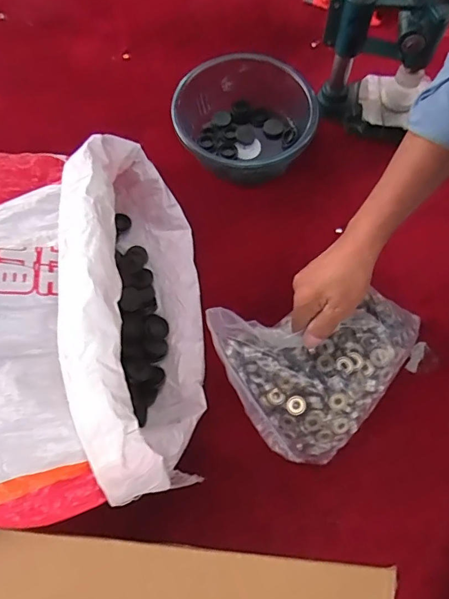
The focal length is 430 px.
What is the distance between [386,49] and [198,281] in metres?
0.435

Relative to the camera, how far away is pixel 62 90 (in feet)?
2.681

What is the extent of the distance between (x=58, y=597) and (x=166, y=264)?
0.395m

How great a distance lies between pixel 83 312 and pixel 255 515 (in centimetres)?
33.2

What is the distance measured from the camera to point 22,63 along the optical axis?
2.763 feet

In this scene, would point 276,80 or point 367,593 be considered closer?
point 367,593

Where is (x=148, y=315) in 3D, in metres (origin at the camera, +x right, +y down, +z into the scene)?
(-0.101, 0.021, 0.581)

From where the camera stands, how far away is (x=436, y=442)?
0.550 m

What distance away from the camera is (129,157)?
587 millimetres

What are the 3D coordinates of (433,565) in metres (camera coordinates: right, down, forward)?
(0.240, 0.305, 0.487)

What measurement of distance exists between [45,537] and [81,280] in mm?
229

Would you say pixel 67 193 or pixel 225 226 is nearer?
pixel 67 193

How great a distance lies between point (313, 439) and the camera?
20.10 inches

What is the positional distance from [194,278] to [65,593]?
0.377 meters

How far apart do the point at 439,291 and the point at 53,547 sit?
0.559m

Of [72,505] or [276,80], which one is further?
[276,80]

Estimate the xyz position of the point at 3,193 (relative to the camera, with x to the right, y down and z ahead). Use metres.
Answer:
(-0.284, -0.137, 0.561)

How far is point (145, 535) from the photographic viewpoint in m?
0.515

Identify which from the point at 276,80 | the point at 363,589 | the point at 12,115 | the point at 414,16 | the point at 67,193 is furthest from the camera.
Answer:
the point at 12,115

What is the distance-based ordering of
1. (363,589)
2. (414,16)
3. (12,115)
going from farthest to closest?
(12,115) → (414,16) → (363,589)

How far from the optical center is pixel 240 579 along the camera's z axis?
37.2cm

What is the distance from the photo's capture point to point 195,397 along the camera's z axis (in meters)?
0.540

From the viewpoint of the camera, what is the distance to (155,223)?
64.3cm
